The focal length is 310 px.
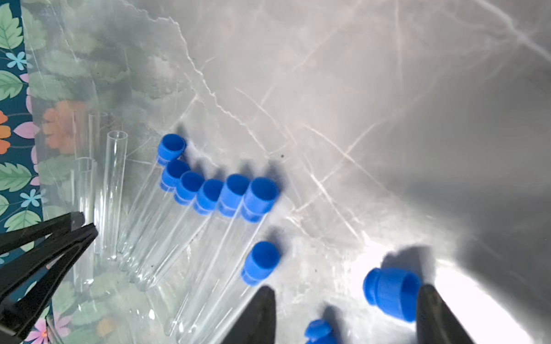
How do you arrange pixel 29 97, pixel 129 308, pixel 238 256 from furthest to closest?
pixel 29 97 > pixel 129 308 > pixel 238 256

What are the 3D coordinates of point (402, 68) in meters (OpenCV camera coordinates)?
(0.046, -0.035, 0.102)

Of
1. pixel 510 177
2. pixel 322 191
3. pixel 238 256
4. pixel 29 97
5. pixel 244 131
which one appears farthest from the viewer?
pixel 29 97

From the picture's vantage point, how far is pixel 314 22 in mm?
129

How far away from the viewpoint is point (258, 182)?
0.534 ft

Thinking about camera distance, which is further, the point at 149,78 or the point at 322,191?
the point at 149,78

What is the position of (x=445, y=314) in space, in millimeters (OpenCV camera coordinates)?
(44, 34, 78)

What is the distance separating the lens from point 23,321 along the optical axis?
0.852 feet

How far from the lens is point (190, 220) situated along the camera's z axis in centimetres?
24.3

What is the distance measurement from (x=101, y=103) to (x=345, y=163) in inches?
12.53

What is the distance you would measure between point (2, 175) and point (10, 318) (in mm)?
541

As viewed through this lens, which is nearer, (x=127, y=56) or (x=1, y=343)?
(x=1, y=343)

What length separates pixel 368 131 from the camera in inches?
4.63

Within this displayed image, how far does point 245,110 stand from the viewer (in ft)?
0.578

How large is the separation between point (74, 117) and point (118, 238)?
175 mm

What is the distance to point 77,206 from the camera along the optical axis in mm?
481

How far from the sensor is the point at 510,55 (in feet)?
0.249

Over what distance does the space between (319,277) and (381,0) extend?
11.8 cm

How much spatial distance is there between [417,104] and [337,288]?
3.39 inches

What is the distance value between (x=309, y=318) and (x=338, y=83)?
0.357ft

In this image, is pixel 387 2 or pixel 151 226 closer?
pixel 387 2

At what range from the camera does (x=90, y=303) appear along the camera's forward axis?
0.491 metres

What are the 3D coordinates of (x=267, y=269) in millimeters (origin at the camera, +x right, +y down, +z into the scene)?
(-2, 44, 165)
